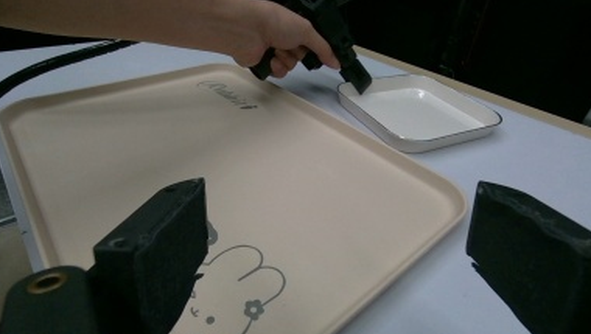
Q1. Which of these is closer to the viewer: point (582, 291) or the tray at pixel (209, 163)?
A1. Point (582, 291).

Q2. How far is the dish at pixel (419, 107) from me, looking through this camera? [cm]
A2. ~41.7 cm.

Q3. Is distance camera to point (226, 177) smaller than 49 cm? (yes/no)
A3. Yes.

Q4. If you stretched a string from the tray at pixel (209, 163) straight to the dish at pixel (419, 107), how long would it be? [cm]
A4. ~26.7 cm.

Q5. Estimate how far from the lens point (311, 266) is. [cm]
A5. ~21.6 cm.

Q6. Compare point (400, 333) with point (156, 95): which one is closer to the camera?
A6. Point (400, 333).

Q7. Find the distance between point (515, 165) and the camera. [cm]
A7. ~32.5 cm.

